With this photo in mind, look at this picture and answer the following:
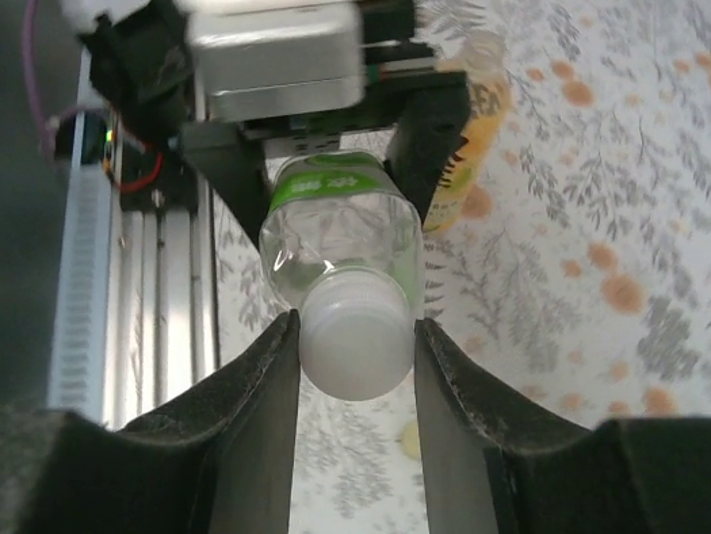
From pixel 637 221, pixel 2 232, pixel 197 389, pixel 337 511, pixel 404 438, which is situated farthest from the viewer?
pixel 637 221

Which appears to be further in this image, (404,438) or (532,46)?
(532,46)

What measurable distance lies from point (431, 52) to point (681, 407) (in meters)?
0.423

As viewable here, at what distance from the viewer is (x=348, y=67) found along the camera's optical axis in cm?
13.5

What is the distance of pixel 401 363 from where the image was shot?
15.3 cm

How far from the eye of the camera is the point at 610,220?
546mm

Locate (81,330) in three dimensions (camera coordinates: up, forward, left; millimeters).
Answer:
(-53, 451, 230)

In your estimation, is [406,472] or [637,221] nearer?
[406,472]

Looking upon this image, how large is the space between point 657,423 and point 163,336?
1.508 ft

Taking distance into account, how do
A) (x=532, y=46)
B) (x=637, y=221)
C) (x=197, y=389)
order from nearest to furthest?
(x=197, y=389)
(x=637, y=221)
(x=532, y=46)

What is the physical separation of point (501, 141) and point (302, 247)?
0.462 metres

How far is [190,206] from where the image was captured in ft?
1.663

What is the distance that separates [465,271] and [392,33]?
384mm

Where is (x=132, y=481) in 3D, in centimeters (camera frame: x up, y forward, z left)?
(-1.9, 4.8, 2.0)

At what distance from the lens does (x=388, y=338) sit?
0.488ft

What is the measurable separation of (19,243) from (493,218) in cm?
44.6

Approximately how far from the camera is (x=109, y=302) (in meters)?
0.463

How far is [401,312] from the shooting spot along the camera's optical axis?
149 millimetres

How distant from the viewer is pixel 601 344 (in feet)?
1.578

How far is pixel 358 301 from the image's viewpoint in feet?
0.478

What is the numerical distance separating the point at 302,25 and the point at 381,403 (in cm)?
36.0

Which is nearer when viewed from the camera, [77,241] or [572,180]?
[77,241]

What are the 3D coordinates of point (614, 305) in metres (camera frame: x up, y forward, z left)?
(-0.037, 0.500, -0.246)
